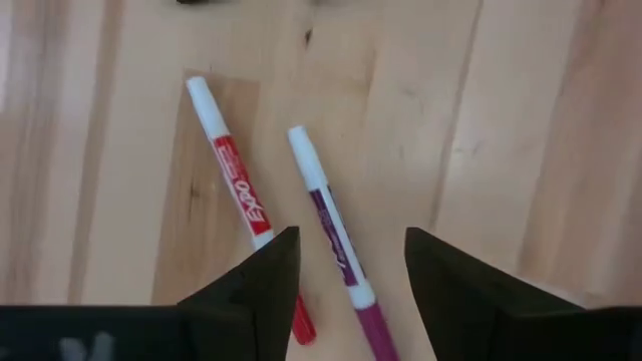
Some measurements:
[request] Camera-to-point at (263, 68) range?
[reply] Approximately 6.0 inches.
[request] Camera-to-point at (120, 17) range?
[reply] Approximately 6.0 inches.
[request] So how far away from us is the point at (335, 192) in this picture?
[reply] Approximately 6.1 inches.
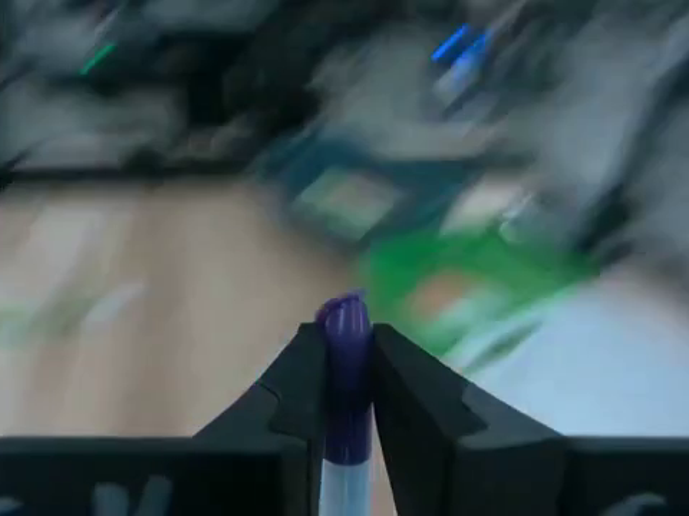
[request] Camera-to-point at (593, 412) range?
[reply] Approximately 12.8 inches.
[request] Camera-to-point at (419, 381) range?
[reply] Approximately 3.0 inches.
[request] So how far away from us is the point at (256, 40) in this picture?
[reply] Approximately 21.9 inches.
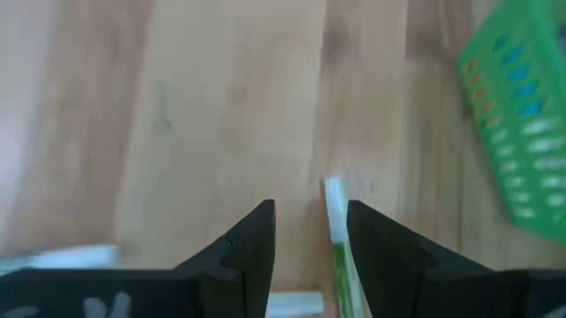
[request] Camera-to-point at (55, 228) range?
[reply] Approximately 4.7 inches.
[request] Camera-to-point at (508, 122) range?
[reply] Approximately 4.4 inches.
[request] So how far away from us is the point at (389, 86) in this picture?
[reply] Approximately 5.4 inches.
